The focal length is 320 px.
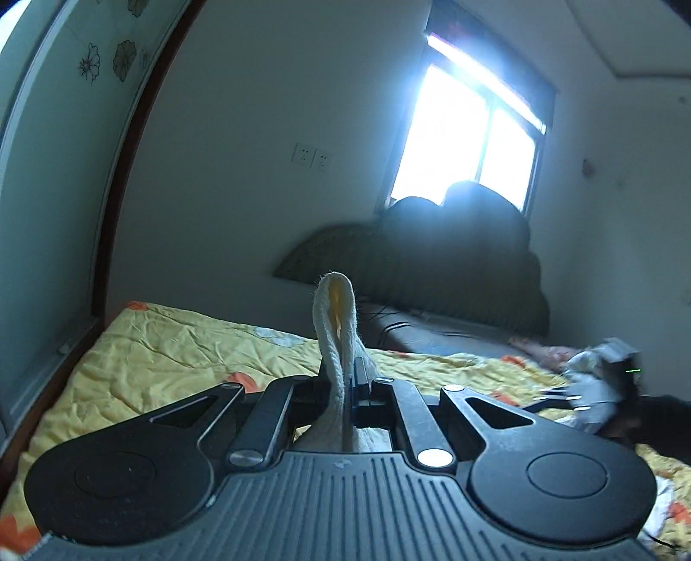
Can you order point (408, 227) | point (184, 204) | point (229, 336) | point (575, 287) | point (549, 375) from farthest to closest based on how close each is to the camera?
point (575, 287)
point (408, 227)
point (184, 204)
point (549, 375)
point (229, 336)

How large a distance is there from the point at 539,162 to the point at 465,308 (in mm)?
1225

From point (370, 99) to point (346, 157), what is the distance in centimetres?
32.0

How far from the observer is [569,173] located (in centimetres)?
198.1

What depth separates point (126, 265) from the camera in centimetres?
109.8

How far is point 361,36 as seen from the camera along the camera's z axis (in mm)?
1188

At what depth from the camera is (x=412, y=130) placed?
4.746ft

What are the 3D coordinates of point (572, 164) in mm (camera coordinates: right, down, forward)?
(1878, -1044, 1979)

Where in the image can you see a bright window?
(467, 138)

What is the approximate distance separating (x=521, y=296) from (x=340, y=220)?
134.5 centimetres

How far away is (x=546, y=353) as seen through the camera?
130.9 cm

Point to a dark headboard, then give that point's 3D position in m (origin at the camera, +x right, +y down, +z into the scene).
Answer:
[432,268], at (0.446, -0.120, 1.560)

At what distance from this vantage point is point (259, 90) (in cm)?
111.9

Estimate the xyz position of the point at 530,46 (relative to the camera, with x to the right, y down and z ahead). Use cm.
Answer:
(140.5, -183.8, 156.6)

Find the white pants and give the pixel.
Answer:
(334, 319)

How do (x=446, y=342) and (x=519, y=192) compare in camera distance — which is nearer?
(x=446, y=342)

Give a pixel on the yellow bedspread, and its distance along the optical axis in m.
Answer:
[172, 345], 0.400 m

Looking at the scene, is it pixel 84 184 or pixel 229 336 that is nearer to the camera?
pixel 229 336

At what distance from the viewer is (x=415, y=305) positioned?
157.5 cm

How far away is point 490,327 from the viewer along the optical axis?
71.83 inches

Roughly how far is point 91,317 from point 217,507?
144.0 centimetres
